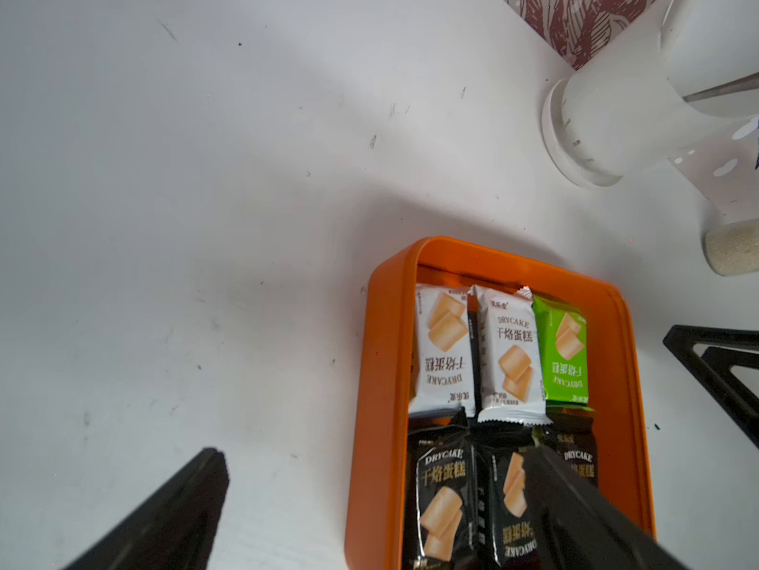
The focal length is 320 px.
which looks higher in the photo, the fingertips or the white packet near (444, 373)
The white packet near (444, 373) is higher in the photo.
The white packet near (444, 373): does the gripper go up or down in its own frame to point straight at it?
Move the gripper down.
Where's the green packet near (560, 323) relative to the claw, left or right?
I'm going with right.
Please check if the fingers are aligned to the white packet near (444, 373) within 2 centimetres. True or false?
False.
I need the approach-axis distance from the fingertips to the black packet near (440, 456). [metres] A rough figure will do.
Close to 0.05 metres.
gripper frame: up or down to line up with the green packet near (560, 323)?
You'd move down.
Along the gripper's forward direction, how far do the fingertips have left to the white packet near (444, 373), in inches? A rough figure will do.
Approximately 3 inches.
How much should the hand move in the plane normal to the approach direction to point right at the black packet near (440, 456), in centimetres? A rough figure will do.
Move 3 centimetres right and 7 centimetres down.
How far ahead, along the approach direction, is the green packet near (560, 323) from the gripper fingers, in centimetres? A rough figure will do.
The green packet near (560, 323): 13 centimetres.
